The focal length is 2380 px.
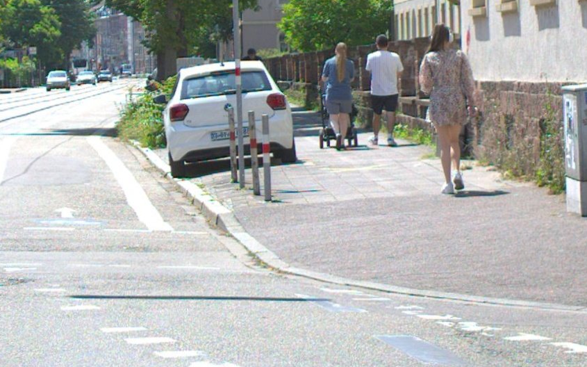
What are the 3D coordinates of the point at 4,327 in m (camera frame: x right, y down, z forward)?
(-1.66, 0.82, 13.67)

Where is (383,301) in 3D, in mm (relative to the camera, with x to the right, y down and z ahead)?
(583, 762, 15606)

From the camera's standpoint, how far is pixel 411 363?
11830 millimetres

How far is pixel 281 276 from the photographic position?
1762 cm

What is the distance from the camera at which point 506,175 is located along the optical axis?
1038 inches

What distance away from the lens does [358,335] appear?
1330cm

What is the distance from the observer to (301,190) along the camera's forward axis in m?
26.0

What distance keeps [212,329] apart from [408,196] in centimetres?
1059

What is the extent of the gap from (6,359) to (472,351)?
2.45m

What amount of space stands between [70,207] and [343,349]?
13183 mm

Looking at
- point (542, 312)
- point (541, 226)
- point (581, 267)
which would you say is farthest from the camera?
point (541, 226)

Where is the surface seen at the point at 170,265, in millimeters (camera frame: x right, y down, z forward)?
(-949, 635, 18415)

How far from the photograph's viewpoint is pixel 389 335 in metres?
13.3

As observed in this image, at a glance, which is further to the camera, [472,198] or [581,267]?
[472,198]

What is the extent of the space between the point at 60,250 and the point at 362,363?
8.04 meters

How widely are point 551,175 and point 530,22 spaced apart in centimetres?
251

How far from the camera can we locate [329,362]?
11840 mm

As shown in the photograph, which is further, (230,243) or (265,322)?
(230,243)

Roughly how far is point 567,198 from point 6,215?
18.5 feet

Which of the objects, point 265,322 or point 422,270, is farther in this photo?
point 422,270

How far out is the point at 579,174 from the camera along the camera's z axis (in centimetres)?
2269

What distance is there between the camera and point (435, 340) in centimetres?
1292

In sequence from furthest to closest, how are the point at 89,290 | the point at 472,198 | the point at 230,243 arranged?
the point at 472,198 → the point at 230,243 → the point at 89,290
